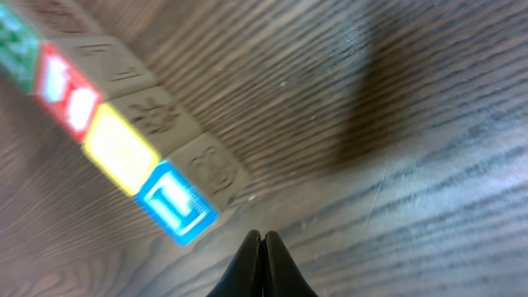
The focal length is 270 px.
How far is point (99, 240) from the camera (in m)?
0.20
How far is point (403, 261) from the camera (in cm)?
11.1
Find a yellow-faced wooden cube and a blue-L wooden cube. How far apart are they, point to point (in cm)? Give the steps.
Yellow-faced wooden cube: pixel (120, 148), depth ≈ 10.2 cm
Blue-L wooden cube: pixel (175, 203), depth ≈ 10.3 cm
Difference in the image plane ≈ 3.0 cm
Depth difference = 10.3 − 10.2 = 0.1 cm
Straight-line distance = √(difference in the image plane² + depth difference²) = √(3.0² + 0.1²) = 3.0 cm
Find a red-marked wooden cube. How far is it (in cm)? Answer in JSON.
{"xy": [68, 89], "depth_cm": 10.1}
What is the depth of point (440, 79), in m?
0.08
